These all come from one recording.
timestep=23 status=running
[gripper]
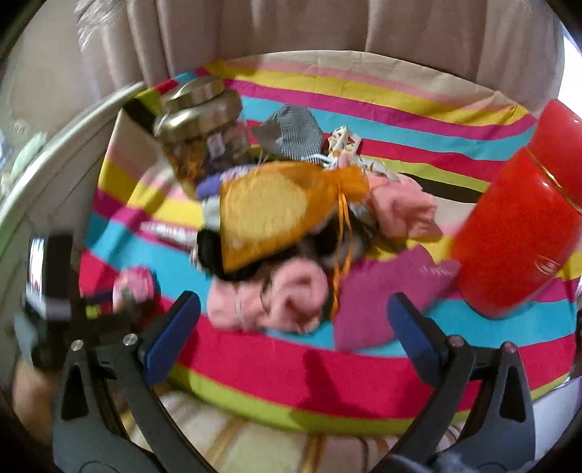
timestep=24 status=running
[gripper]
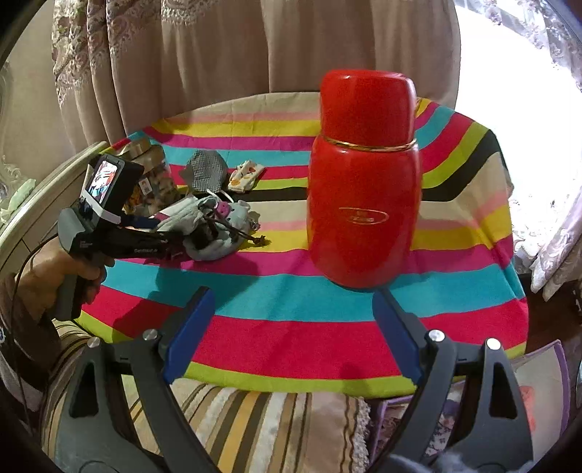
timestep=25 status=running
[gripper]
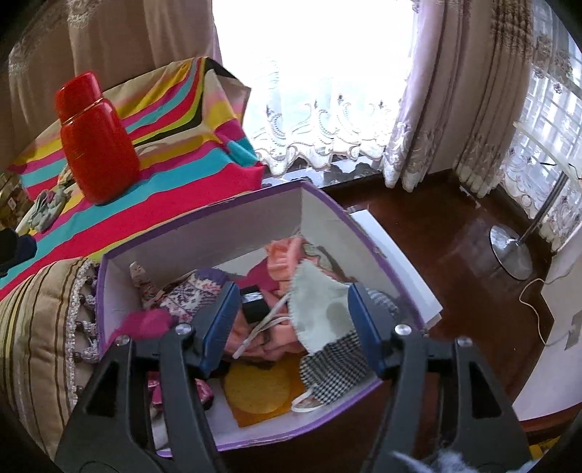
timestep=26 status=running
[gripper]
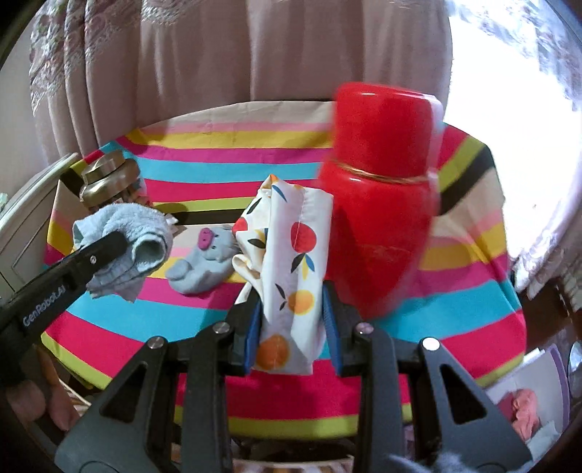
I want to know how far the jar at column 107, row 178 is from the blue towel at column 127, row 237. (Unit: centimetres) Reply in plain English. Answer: My estimate is 24.9 cm.
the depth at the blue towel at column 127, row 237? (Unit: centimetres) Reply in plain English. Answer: I'd estimate 13.0 cm.
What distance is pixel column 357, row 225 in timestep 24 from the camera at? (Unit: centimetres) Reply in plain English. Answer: The depth is 19.6 cm.
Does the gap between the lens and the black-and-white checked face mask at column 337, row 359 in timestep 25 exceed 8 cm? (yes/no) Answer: yes
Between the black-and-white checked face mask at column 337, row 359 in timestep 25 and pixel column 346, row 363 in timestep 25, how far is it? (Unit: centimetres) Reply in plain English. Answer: About 1.1 cm.
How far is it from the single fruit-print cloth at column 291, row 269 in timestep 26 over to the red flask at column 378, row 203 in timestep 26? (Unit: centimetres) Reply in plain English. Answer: Close to 8.3 cm.
